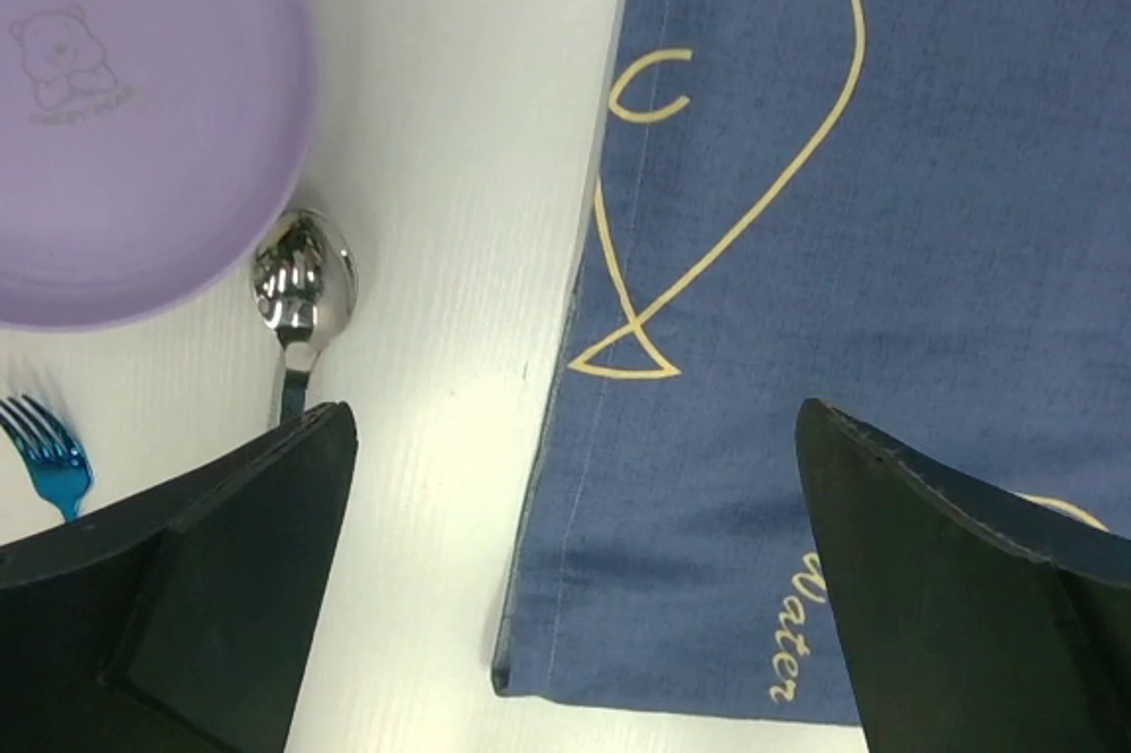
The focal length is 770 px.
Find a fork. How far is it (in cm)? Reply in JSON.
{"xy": [56, 462], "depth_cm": 32.6}
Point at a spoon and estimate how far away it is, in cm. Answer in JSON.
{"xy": [302, 265], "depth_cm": 29.9}
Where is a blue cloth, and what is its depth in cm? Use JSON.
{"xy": [893, 200], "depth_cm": 34.5}
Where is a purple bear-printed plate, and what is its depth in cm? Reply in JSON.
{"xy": [121, 48], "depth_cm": 29.2}
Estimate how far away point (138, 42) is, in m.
0.292
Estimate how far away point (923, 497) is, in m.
0.094
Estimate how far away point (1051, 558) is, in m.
0.073
